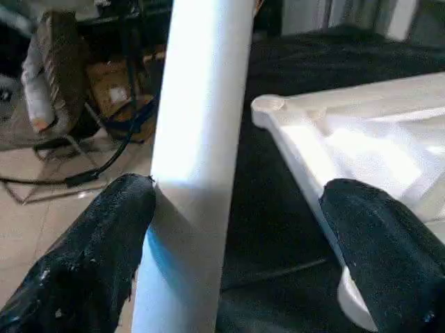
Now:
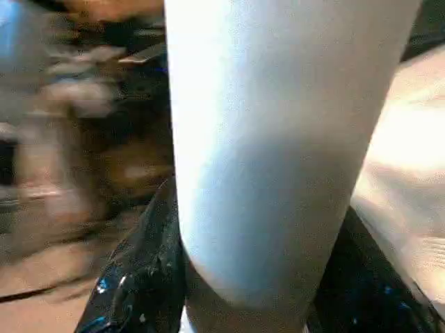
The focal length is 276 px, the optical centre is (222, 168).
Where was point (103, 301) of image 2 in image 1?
on the gripper
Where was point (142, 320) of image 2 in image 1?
on the gripper
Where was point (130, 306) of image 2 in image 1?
on the gripper
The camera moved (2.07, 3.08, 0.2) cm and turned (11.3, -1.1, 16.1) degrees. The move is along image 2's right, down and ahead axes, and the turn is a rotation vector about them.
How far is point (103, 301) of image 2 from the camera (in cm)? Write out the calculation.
Same point in image 1: it moves with the camera, so can't triangulate
Estimated depth: about 5.5 cm
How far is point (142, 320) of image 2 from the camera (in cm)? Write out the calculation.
Same point in image 1: it moves with the camera, so can't triangulate
Estimated depth: about 5.8 cm
